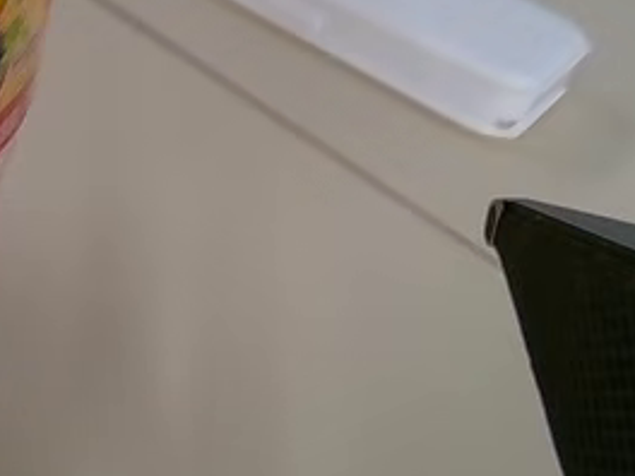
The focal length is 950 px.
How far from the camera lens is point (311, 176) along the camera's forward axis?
278 mm

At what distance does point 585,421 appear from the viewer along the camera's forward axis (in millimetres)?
91

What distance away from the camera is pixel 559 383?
3.77 inches

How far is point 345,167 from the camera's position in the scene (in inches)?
11.43

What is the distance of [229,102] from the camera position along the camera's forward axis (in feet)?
0.986

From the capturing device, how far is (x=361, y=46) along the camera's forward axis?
349mm

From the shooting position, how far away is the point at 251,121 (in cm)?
29.4

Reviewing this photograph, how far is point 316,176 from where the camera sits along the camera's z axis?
27.9 cm

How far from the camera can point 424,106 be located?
348mm
